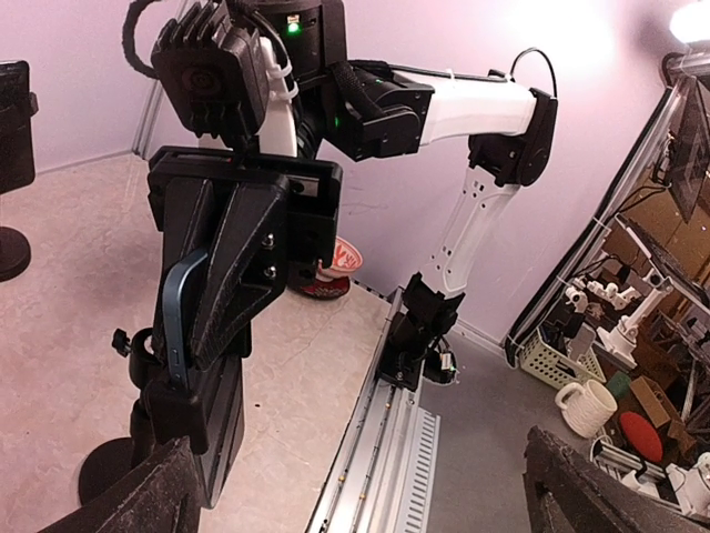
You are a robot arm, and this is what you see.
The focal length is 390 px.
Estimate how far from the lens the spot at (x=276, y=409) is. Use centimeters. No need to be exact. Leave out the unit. 44
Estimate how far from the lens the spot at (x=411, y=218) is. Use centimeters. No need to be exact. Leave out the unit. 80
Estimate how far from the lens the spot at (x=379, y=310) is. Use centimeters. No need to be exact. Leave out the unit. 74
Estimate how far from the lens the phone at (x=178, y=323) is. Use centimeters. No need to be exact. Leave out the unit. 13
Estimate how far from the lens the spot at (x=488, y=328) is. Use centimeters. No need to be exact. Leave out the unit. 84
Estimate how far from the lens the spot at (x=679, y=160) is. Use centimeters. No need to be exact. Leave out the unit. 59
